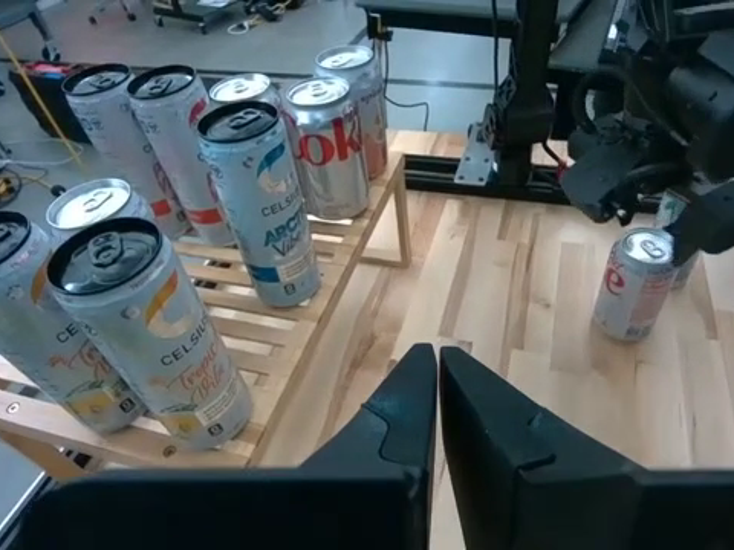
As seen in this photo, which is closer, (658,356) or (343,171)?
(343,171)

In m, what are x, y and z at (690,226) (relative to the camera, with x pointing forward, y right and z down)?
(0.370, 0.251, -0.037)

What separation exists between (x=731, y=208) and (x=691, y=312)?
25.2 centimetres

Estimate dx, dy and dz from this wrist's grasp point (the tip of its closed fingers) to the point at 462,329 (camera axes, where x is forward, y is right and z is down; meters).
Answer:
(0.478, 0.099, 0.045)

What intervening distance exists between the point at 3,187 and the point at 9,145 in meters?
0.506

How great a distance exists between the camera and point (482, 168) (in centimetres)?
77.7

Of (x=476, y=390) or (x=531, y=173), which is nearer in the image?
(x=476, y=390)

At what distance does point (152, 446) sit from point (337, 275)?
19.3 centimetres

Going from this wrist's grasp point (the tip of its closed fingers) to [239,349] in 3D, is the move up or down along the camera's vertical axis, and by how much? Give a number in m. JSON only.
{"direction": "down", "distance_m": 0.038}

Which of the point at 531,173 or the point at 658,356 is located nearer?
the point at 658,356

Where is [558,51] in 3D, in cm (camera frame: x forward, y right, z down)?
(92.6, 36.7, -42.8)

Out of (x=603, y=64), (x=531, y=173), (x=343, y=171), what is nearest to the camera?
(x=343, y=171)

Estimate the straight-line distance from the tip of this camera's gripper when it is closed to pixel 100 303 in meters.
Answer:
0.182

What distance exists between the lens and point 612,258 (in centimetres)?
49.8

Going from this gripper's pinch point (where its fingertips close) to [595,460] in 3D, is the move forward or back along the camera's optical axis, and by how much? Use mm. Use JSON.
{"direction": "back", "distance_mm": 52}

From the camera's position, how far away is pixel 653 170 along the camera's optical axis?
37.3cm

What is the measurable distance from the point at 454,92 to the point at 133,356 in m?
2.778

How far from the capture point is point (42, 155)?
9.369ft

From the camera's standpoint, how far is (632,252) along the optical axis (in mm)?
474

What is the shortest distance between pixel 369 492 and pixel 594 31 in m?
1.167

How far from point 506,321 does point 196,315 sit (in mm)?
409

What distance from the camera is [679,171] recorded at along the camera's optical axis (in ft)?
1.236

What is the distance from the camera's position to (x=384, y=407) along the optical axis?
7.4cm

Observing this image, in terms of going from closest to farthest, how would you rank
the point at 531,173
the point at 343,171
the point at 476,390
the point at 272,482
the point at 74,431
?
the point at 272,482, the point at 476,390, the point at 74,431, the point at 343,171, the point at 531,173

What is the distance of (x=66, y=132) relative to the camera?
287.2 centimetres

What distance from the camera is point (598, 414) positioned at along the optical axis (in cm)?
48.6

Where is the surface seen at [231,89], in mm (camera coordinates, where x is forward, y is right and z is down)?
(448, -120, -166)
